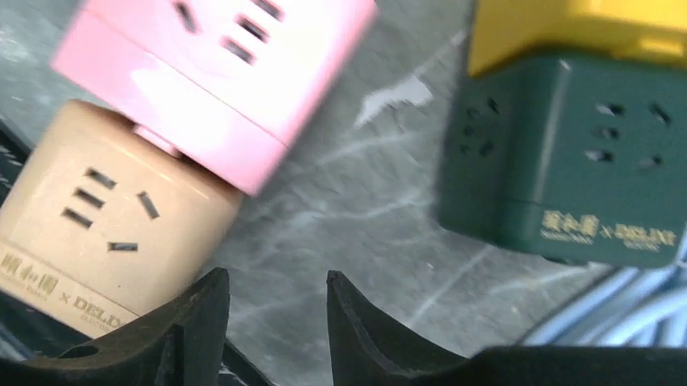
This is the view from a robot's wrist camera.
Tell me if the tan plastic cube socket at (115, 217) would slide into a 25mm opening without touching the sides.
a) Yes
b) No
b
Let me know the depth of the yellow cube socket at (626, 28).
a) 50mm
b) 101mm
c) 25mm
b
